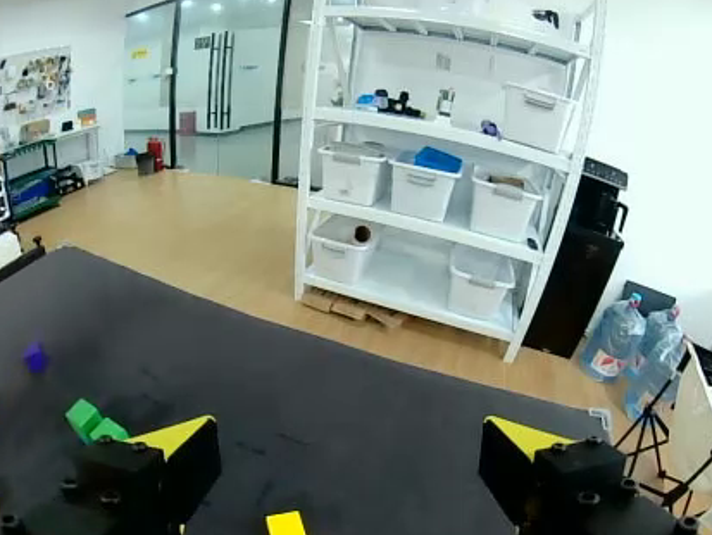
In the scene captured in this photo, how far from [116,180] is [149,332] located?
4101 millimetres

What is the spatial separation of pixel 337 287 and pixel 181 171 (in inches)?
123.66

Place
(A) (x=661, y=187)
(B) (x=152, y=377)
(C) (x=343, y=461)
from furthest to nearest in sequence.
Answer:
(A) (x=661, y=187), (B) (x=152, y=377), (C) (x=343, y=461)

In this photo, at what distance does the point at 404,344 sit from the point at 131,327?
1.356 metres

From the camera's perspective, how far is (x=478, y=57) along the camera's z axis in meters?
1.529

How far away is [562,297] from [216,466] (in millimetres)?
1806

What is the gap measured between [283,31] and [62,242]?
268.5 centimetres

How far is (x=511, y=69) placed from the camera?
1.499 metres

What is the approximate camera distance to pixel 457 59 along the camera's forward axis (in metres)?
1.573

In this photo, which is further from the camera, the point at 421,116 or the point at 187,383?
the point at 421,116

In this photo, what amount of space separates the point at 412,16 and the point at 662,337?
72.32 inches

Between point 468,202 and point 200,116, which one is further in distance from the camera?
point 200,116

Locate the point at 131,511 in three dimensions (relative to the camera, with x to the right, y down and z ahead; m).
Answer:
(-0.046, 0.049, 0.051)

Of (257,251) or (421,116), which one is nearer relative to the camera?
(421,116)

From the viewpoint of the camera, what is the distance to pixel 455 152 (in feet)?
5.799

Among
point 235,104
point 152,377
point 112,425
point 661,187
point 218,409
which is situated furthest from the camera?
point 235,104

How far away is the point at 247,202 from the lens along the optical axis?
312.8 centimetres

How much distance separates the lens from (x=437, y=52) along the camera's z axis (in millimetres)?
1590

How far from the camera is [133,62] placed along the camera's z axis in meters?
3.414

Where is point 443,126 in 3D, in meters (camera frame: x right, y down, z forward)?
(0.341, -0.558, 1.333)

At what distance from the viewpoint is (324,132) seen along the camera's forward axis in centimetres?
209.5

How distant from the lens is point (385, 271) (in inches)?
75.25

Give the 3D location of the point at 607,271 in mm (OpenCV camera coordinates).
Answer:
(1188, -1, 1428)
